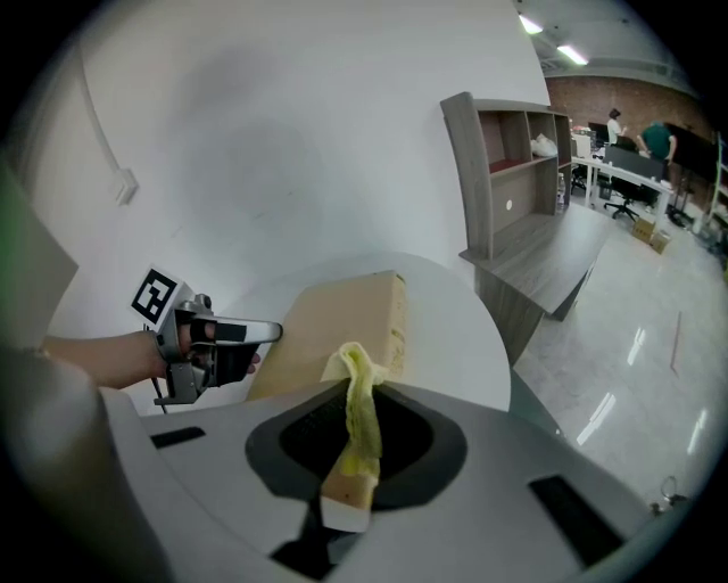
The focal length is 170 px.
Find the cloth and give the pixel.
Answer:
(362, 399)

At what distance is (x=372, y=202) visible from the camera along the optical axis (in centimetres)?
50.5

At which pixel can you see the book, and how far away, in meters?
[340, 331], 0.172 meters

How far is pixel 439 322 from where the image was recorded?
0.175 m

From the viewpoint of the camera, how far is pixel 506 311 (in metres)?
0.659

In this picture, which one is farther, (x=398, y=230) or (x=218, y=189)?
(x=398, y=230)

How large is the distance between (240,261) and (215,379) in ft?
1.397

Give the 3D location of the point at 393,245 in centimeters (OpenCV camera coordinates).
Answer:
(10.5, -18.0, 60.7)

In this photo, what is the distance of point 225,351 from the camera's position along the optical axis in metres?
0.188

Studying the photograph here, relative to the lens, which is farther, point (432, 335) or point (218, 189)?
point (218, 189)

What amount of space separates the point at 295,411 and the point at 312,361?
0.101 meters

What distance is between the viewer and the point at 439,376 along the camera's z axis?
13.5 cm

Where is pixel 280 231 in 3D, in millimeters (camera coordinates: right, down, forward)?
(-255, -191, 474)

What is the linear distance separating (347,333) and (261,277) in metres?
0.500

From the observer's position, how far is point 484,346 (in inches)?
5.39

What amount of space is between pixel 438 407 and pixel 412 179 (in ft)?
2.029

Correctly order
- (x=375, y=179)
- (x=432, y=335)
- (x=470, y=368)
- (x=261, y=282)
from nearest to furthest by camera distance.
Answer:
(x=470, y=368)
(x=432, y=335)
(x=375, y=179)
(x=261, y=282)

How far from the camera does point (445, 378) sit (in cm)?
13.2

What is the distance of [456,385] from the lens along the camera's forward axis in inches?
4.86
